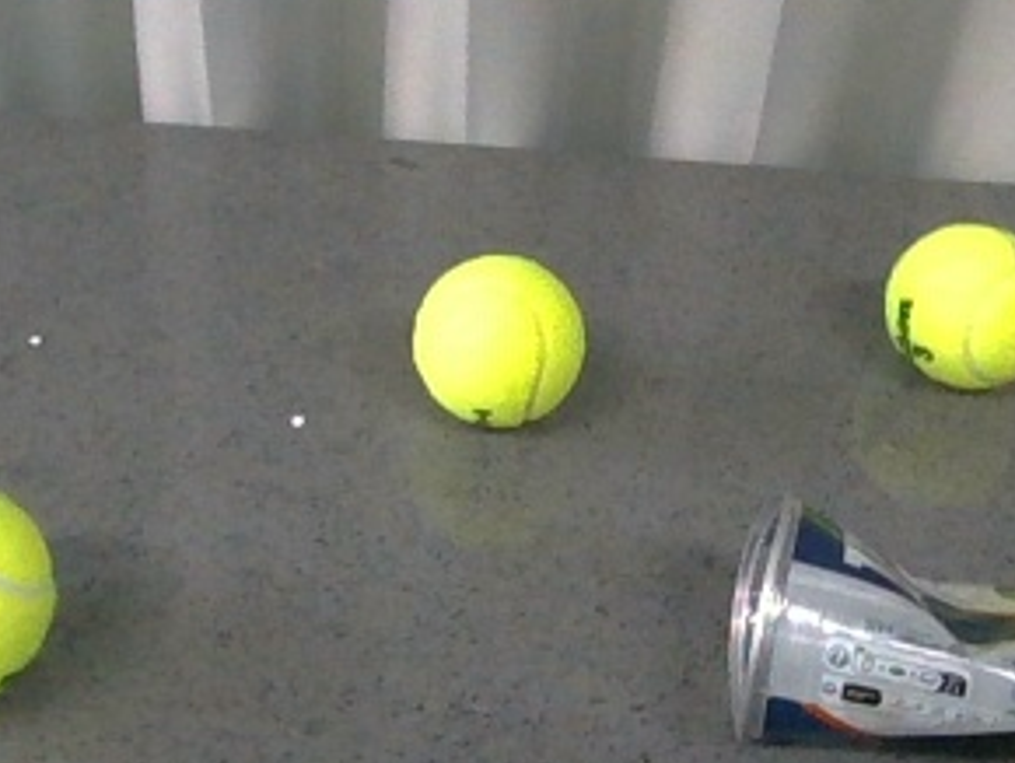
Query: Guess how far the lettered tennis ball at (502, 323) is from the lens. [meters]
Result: 0.529 m
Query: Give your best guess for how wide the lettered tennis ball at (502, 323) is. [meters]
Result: 0.065 m
